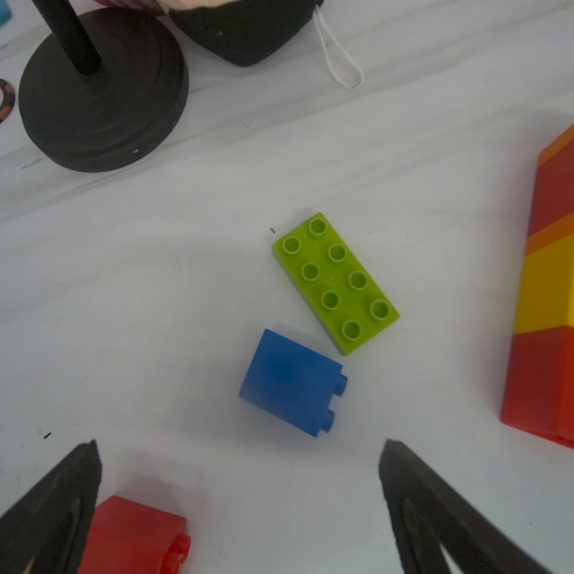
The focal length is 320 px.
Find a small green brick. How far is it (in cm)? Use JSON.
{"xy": [352, 307], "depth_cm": 15.5}
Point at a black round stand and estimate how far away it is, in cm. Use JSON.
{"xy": [100, 116], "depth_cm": 19.4}
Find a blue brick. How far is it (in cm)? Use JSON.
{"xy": [291, 383], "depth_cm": 14.4}
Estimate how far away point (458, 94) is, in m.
0.187
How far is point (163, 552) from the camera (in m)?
0.122
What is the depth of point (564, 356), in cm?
11.9
